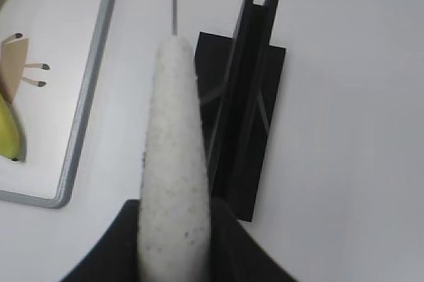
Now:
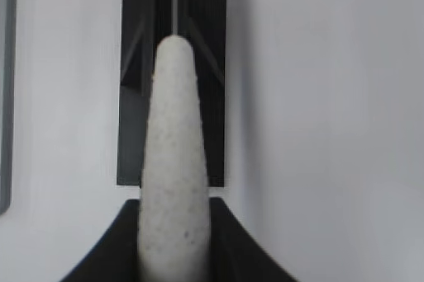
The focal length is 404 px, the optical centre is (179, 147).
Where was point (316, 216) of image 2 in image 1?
[327, 262]
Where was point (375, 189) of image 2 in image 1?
[382, 249]
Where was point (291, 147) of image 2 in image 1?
[315, 198]
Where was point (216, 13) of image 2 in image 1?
[272, 74]
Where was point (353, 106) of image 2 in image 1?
[375, 174]
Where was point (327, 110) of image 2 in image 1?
[352, 174]
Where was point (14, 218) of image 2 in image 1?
[71, 212]
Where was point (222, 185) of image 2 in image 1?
[251, 219]
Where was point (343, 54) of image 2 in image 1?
[374, 128]
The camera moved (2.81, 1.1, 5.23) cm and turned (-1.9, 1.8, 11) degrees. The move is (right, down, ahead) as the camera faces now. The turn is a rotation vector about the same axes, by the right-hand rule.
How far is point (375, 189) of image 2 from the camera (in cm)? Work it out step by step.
Match in image 1: (382, 249)
Lens distortion: small
Corrected for the turn = (382, 249) rotated by (1.9, -1.8, -11) degrees = (379, 195)
Shift in y = 195 - 189 = 6 px, too small to triangulate
Depth by eye ≈ 29.9 cm
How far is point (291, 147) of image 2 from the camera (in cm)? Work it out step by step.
Match in image 1: (315, 198)
Lens distortion: small
Corrected for the turn = (315, 198) rotated by (1.9, -1.8, -11) degrees = (307, 159)
Shift in x = 307 - 291 = 16 px
Pixels from centre = 307 - 179 = 128 px
Depth = (focal length × move right - pixels from centre × move ahead) / shift = (404 × 2.81 - 128 × 5.23) / 16 = (1135.24 - 669.44) / 16 = 465.8 / 16 = 29.1 cm
